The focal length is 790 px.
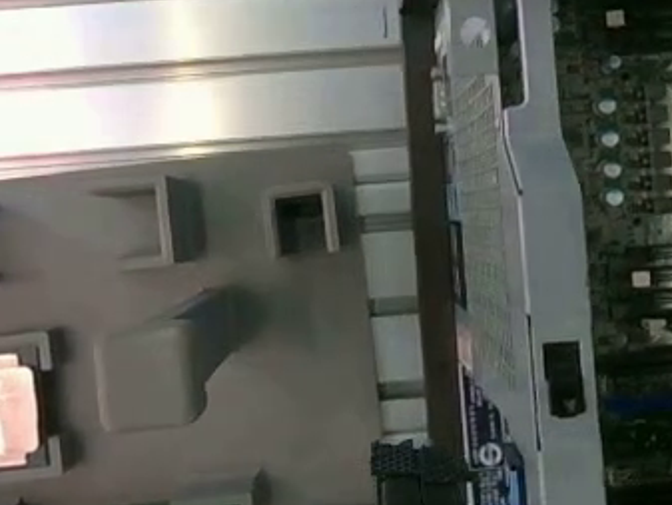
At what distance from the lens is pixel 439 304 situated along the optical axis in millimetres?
361

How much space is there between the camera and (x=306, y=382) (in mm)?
375

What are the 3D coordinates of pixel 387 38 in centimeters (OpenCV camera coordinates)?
(2.5, -10.2, 37.0)

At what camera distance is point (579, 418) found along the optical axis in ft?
0.684

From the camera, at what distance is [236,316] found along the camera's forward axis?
373 millimetres

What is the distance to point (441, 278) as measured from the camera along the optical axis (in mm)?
360

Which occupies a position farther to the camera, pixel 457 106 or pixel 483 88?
pixel 457 106

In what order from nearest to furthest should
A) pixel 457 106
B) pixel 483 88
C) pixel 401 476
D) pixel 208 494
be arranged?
pixel 401 476, pixel 483 88, pixel 457 106, pixel 208 494

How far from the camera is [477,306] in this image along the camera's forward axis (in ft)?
0.967

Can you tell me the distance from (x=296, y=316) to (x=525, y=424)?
0.169 m

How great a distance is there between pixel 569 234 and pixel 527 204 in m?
0.013

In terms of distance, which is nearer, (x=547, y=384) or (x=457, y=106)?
(x=547, y=384)

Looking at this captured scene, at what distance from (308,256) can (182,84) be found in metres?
0.101

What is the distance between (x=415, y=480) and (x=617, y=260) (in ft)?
0.784

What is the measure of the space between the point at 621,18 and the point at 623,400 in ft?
0.558

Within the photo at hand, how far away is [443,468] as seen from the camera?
15.3cm

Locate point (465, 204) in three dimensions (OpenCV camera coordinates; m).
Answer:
(0.050, -0.019, 0.303)

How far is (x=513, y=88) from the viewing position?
21.9 centimetres

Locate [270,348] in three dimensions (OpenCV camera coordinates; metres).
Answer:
(-0.030, 0.044, 0.375)

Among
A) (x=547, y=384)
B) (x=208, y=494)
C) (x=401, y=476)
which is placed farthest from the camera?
(x=208, y=494)

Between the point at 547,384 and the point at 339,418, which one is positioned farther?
the point at 339,418

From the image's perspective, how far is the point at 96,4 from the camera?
14.68 inches

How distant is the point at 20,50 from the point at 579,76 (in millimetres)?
264
